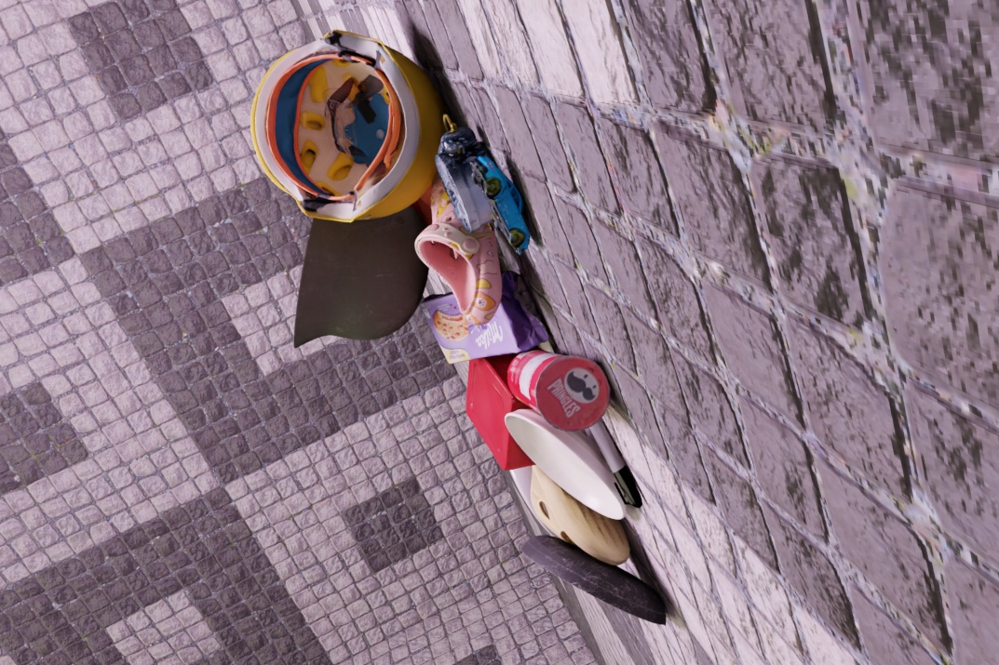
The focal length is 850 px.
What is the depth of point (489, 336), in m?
1.04
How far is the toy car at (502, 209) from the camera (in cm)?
82.0
